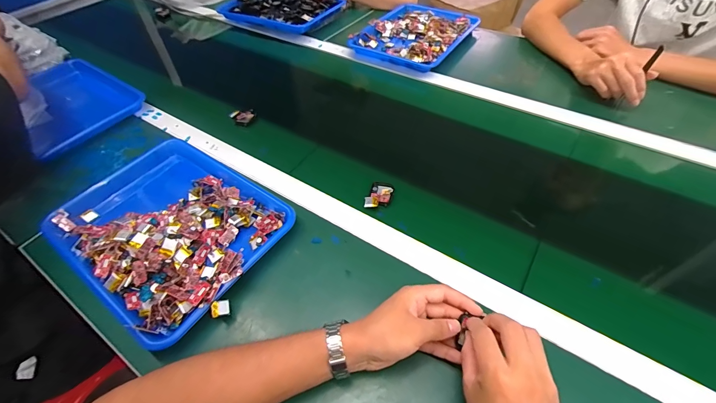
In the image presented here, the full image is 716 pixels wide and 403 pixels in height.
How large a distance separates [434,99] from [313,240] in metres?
0.875

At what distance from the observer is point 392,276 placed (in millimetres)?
455

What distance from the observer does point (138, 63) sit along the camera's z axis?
40.06 inches

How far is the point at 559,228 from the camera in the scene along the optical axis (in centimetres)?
104.3

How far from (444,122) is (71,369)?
1208mm

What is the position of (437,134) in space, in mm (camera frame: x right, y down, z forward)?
(304, -255, 1256)

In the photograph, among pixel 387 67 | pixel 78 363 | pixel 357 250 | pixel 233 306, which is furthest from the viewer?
pixel 387 67

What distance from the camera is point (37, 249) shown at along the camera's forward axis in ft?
1.728

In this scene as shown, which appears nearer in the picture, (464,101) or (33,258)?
(33,258)

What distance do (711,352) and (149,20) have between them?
1666 mm

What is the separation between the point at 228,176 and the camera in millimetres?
572

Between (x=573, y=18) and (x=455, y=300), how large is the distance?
120.8 centimetres

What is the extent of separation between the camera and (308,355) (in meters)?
0.333

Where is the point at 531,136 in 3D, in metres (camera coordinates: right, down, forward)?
(0.571, -0.213, 1.077)

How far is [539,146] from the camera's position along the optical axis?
3.507 ft

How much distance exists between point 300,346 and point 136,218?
1.125 feet

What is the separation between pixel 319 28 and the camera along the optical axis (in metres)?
0.900

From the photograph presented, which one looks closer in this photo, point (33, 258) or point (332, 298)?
point (332, 298)

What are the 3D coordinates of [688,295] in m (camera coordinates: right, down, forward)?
(0.676, 0.193, 0.671)

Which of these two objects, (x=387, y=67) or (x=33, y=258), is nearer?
(x=33, y=258)

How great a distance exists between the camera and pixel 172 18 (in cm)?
103.7

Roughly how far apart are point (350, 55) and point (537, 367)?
776 millimetres

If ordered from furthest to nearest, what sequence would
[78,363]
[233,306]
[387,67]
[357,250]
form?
[387,67]
[78,363]
[357,250]
[233,306]
